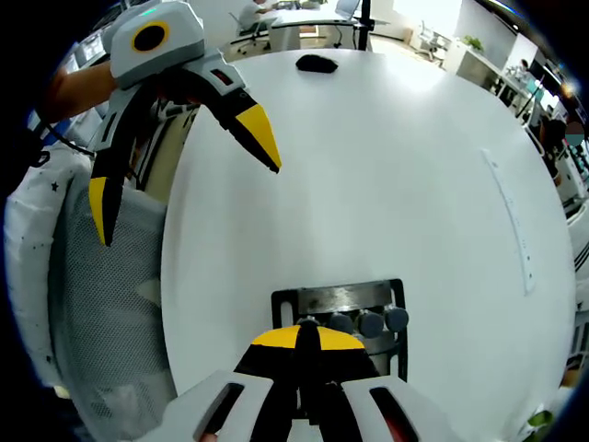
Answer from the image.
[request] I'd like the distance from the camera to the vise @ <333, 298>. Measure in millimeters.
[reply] 150
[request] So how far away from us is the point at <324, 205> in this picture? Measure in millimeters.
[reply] 223
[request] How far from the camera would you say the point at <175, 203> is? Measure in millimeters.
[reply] 237
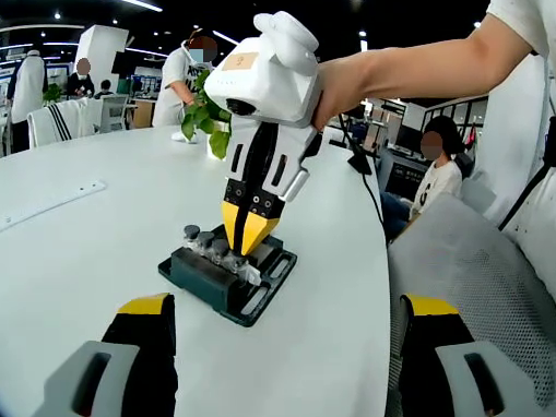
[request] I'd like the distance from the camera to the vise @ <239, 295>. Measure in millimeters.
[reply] 233
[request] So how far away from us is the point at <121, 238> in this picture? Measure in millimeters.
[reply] 286
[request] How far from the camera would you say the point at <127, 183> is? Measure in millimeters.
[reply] 442
